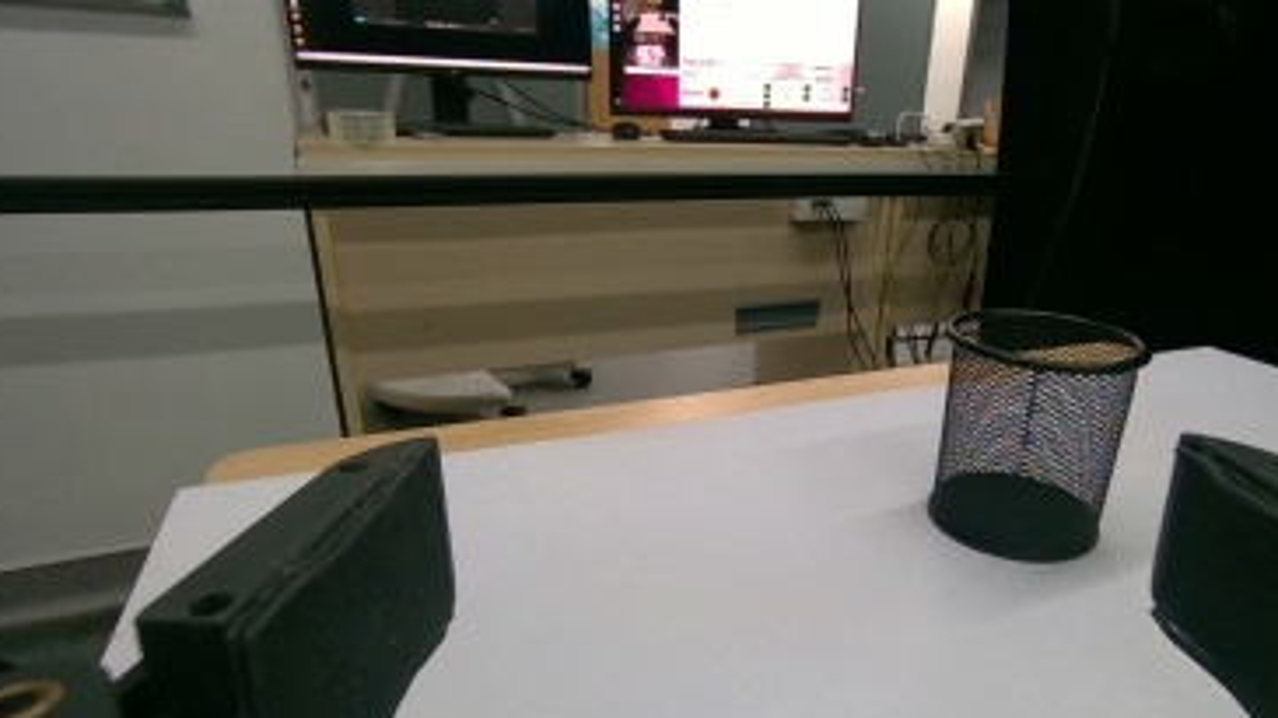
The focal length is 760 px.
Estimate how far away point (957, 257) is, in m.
1.83
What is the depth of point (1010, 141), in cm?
147.0
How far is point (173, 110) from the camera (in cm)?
114.0
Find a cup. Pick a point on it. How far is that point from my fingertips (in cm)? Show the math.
Where the fingertips would meet: pixel (784, 470), depth ≈ 11.4 cm
Cup: pixel (1045, 366), depth ≈ 31.5 cm
Forward = object depth - fingertip depth = 31.5 - 11.4 = 20.1 cm
Right of the fingertips ≈ 12.6 cm
Down from the fingertips ≈ -3.0 cm
Straight-line distance = √(forward² + right² + down²) = √(20.1² + 12.6² + (-3.0)²) = 23.9 cm
